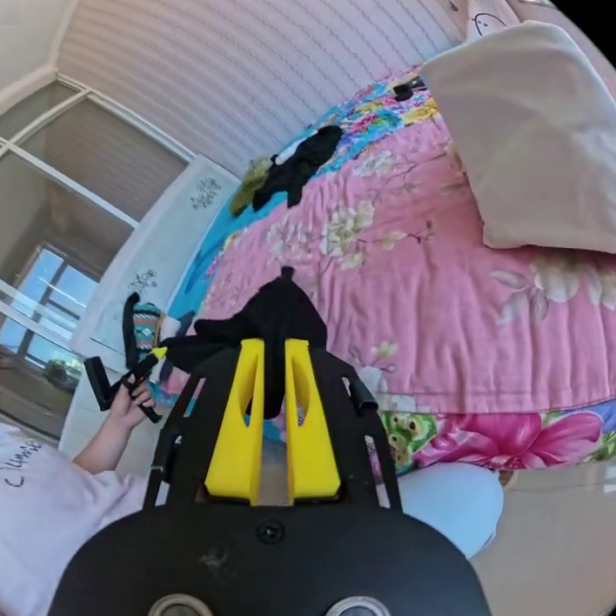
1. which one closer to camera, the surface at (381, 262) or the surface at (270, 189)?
Going with the surface at (381, 262).
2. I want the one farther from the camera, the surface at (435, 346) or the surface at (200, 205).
The surface at (200, 205) lies farther out.
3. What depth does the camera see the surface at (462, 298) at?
That's 34.9 cm.
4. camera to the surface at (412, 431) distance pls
Roughly 31.9 cm.
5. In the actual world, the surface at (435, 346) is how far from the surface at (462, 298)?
That's roughly 8.9 cm.
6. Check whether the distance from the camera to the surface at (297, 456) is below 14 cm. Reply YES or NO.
YES
